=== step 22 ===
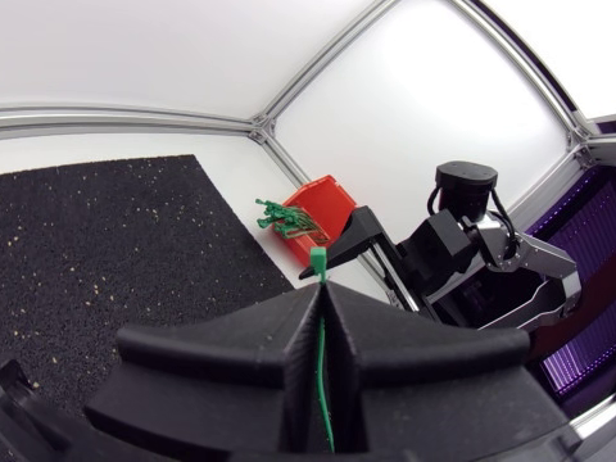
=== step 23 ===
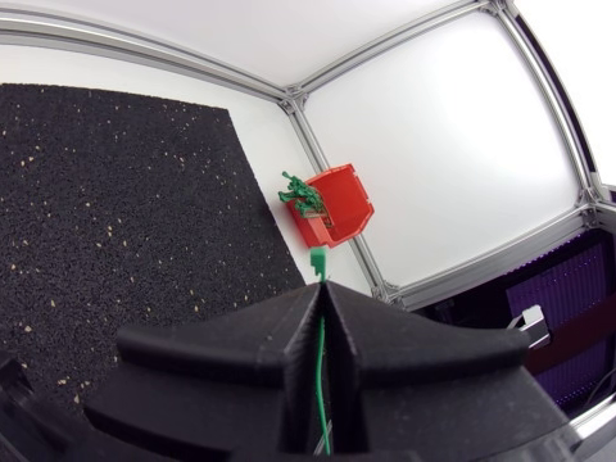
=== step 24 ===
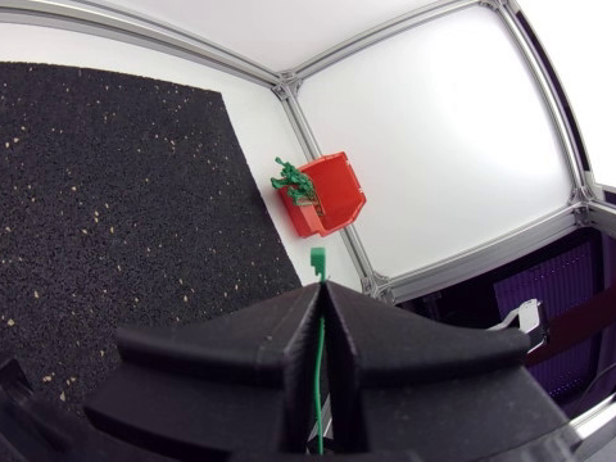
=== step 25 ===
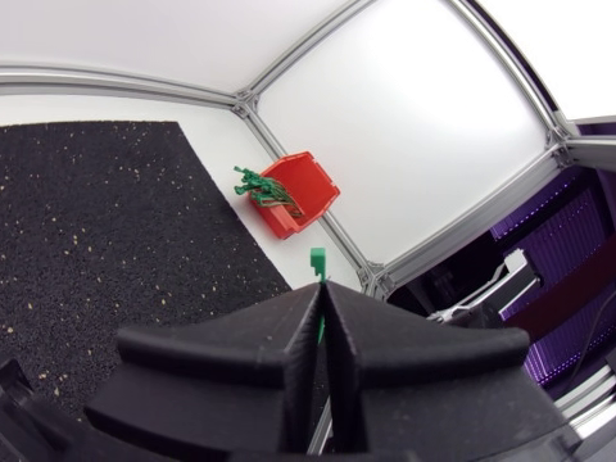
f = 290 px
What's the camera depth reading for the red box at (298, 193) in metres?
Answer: 0.773 m
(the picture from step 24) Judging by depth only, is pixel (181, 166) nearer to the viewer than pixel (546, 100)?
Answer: Yes
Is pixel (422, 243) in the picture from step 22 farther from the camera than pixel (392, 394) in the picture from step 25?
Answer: Yes
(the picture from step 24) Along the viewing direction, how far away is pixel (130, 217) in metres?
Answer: 0.267 m
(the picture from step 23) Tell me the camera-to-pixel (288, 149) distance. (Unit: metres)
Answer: 0.752 m
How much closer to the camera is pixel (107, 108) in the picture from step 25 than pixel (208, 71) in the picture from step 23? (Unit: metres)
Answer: 0.094 m
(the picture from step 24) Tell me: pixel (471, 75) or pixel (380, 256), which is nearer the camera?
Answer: Pixel (471, 75)
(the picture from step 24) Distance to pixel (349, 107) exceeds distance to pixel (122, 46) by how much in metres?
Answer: 0.483 m
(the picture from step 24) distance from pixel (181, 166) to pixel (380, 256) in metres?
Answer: 0.666 m
